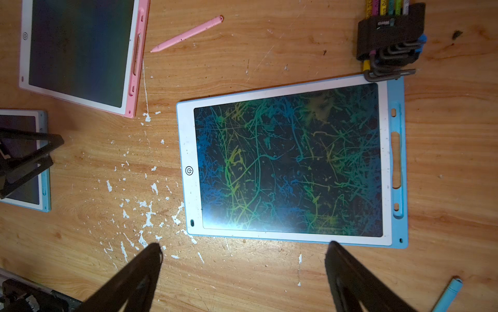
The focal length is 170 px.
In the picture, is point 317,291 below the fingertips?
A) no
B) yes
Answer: B
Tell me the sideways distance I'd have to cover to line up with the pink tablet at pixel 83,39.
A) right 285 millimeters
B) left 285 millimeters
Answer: B
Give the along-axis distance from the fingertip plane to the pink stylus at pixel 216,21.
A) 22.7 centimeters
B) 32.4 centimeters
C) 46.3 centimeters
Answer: A
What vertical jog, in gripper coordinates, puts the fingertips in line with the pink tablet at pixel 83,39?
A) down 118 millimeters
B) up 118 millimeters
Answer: B
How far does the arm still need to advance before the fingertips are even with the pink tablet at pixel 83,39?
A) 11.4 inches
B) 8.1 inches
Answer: A
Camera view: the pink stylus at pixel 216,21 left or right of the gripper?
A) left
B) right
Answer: A
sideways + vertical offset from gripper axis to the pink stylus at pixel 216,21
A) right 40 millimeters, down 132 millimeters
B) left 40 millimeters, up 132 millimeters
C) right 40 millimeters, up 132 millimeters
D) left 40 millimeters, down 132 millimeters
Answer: B
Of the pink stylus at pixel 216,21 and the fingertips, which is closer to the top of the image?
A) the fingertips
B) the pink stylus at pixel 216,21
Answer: B
